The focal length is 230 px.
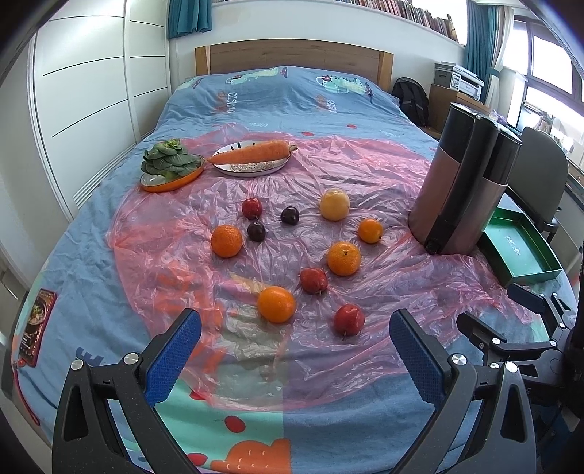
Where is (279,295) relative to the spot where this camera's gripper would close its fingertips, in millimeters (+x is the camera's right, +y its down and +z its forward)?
(-14, 17, 105)

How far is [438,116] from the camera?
4.537 ft

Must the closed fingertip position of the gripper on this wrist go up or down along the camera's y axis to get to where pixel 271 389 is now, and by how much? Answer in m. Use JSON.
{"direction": "down", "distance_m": 0.102}

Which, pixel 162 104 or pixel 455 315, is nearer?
pixel 455 315

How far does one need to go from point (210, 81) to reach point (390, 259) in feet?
4.538

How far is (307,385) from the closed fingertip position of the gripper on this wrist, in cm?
11.2

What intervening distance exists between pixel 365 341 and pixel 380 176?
364 mm

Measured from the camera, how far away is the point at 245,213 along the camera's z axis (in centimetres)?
35.1

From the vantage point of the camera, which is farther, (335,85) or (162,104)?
(162,104)

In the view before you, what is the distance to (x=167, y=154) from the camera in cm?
40.9

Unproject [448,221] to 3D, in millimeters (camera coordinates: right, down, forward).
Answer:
(193, -31, 230)

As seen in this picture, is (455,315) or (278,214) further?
(278,214)

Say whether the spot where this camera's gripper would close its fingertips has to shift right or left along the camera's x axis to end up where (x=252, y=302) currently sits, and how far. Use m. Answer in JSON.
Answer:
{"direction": "left", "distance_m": 0.046}

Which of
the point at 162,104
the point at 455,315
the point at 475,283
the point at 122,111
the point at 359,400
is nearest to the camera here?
the point at 359,400

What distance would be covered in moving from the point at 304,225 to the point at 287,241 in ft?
0.144

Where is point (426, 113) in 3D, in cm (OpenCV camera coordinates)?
(111.6, -111.3, 138.0)

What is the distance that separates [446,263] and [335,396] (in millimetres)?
242

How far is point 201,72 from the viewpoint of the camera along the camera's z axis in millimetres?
1234

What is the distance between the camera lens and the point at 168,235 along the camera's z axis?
0.304 meters

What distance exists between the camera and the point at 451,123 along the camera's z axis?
220mm

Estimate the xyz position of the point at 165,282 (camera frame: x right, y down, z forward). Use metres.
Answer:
(-0.160, 0.046, 0.248)

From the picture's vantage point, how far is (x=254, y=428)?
15.0cm

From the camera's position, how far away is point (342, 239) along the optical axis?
326 mm

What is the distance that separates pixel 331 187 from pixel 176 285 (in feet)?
1.033

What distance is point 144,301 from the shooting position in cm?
22.4

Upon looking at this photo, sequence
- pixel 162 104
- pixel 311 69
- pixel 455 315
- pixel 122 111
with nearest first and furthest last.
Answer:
pixel 455 315, pixel 122 111, pixel 311 69, pixel 162 104

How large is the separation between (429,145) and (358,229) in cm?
77.1
